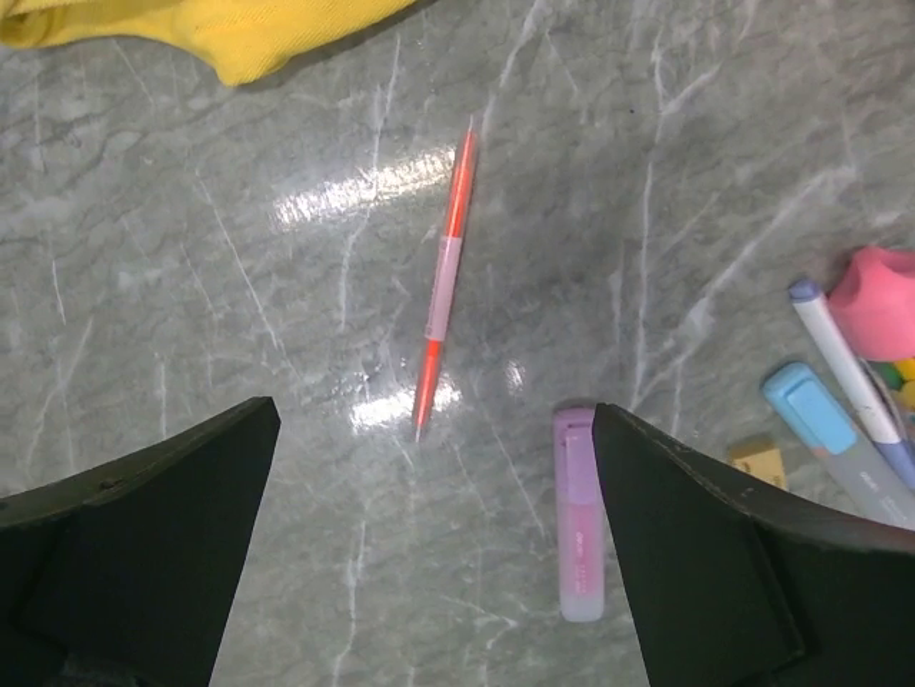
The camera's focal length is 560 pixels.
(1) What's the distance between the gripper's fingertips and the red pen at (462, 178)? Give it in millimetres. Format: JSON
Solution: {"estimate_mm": 138}
